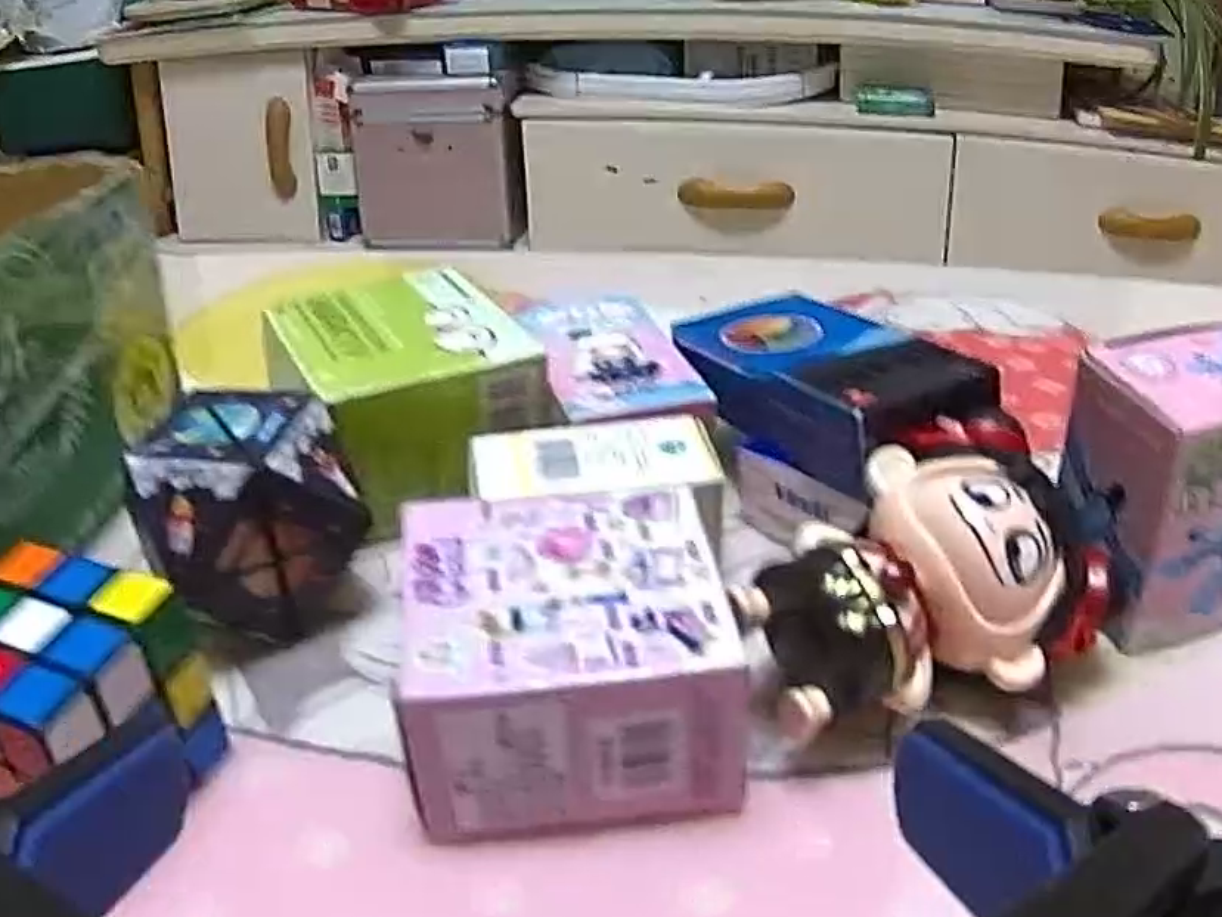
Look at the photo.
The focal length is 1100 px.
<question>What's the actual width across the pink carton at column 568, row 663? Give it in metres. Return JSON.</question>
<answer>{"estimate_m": 0.065}</answer>
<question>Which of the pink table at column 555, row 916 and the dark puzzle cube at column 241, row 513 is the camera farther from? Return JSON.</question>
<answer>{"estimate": "dark puzzle cube"}</answer>
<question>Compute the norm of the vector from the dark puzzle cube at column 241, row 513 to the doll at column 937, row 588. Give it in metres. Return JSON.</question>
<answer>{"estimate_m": 0.156}</answer>
